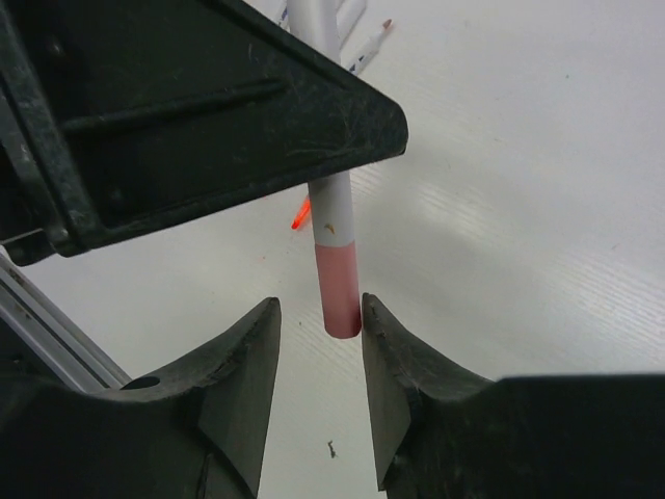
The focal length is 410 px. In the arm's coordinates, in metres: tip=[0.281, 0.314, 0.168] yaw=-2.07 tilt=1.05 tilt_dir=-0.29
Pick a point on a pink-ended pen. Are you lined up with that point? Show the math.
Pink-ended pen: at (313, 21)
Spot straight below the gripper: (400, 307)
Gap right in the image ≈ 0.020 m (measured parallel to the ground, though from here the point appears left of the landing spot)
Gap up in the image ≈ 0.072 m
Image right, in the arm's axes = (cos(yaw), sin(yaw)) = (cos(-2.07), sin(-2.07)) = (-0.479, -0.878)
Image up, in the arm's axes = (-sin(yaw), cos(yaw)) = (0.878, -0.479)
Move = gap right × image right + gap up × image up = 0.020 × (-0.479, -0.878) + 0.072 × (0.878, -0.479) = (0.054, -0.052) m
Goal = tip + move = (0.281, 0.314) + (0.054, -0.052) = (0.335, 0.262) m
Length of the move = √(0.054² + (-0.052)²) = 0.075 m
Lined up (within 0.02 m)? 0.075 ≥ 0.02, so no
